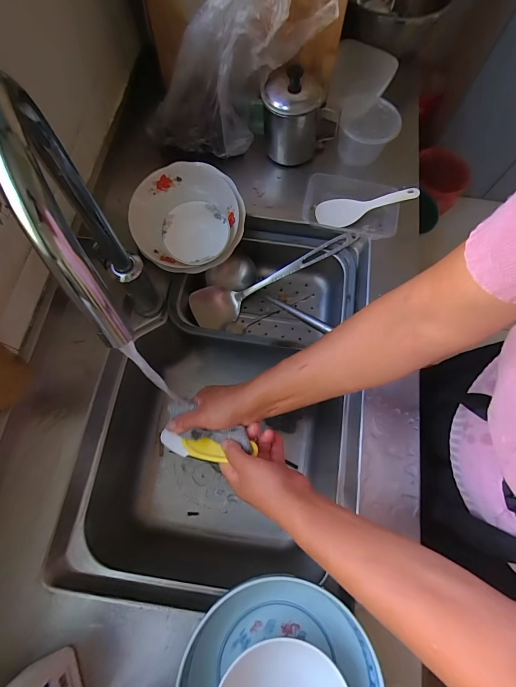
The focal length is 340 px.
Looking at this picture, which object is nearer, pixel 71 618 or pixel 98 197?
pixel 71 618

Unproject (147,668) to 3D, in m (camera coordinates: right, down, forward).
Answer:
(-0.137, 0.404, 0.418)

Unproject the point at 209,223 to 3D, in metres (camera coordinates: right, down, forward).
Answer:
(-0.085, -0.209, 0.585)

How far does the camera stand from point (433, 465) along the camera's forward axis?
1.876 feet

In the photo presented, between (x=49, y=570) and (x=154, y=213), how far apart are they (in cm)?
54.5

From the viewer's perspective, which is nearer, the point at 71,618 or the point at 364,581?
the point at 364,581

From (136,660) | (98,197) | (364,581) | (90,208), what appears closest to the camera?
(364,581)

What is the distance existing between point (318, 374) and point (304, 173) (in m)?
0.460

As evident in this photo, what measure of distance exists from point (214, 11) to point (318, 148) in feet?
0.972

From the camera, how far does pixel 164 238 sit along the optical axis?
0.569 m

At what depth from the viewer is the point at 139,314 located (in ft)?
1.896

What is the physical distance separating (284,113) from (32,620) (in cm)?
86.6

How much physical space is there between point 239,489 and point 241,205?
462 millimetres

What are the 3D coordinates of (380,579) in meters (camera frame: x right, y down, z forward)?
(0.107, 0.205, 0.292)

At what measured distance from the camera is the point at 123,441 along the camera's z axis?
2.260 ft

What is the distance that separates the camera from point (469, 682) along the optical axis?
24.0 centimetres

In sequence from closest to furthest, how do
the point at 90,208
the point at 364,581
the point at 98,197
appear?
the point at 364,581 < the point at 90,208 < the point at 98,197

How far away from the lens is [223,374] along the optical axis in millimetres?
768

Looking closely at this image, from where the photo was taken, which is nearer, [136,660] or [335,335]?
[335,335]

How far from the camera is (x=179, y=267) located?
22.56 inches

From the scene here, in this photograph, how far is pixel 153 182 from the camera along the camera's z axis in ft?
1.949

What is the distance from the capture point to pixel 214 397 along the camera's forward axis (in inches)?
17.05

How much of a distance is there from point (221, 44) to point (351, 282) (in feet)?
1.402
